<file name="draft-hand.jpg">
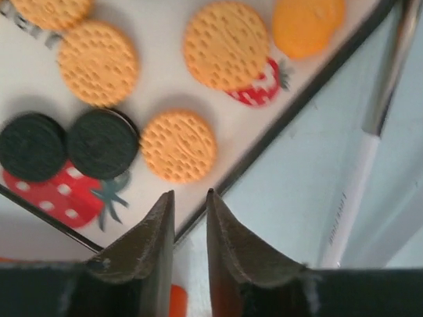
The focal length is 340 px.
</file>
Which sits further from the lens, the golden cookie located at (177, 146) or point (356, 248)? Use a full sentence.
Between the golden cookie located at (177, 146) and point (356, 248), the one that lies farther from the camera is point (356, 248).

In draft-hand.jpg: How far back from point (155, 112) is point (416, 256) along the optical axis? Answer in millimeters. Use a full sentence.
The distance from the camera to point (416, 256) exceeds that to point (155, 112) by 43 millimetres.

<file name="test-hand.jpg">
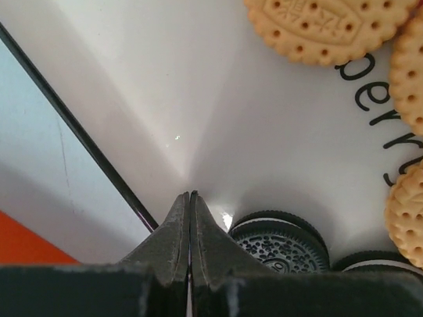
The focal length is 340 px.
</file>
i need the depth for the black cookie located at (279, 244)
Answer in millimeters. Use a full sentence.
From the look of it, the black cookie located at (279, 244) is 126 millimetres from the camera.

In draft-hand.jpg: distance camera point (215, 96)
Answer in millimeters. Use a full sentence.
The depth at point (215, 96) is 209 millimetres.

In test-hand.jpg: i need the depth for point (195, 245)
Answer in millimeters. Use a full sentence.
Point (195, 245) sits 90 millimetres from the camera.

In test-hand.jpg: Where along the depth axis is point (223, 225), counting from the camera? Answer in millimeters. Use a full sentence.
The camera sees point (223, 225) at a depth of 147 millimetres.

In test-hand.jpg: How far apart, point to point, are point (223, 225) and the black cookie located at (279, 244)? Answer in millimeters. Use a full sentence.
Measured point to point, point (223, 225) and the black cookie located at (279, 244) are 29 millimetres apart.

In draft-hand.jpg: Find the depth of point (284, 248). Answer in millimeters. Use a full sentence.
Point (284, 248) has a depth from the camera of 254 millimetres.

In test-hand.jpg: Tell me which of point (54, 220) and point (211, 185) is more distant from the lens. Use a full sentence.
Out of point (54, 220) and point (211, 185), the one further from the camera is point (54, 220).

